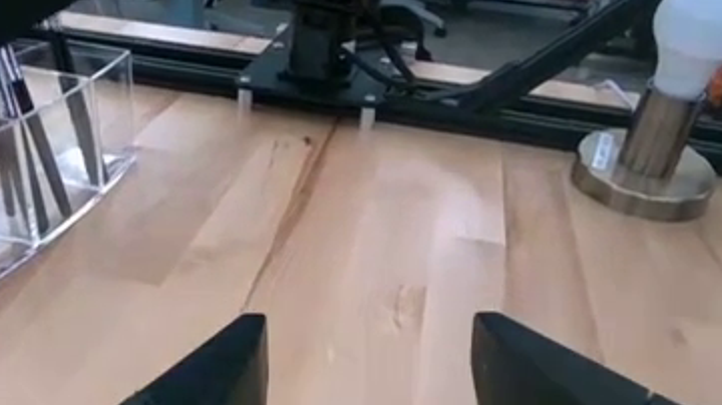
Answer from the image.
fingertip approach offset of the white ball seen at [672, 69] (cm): 33
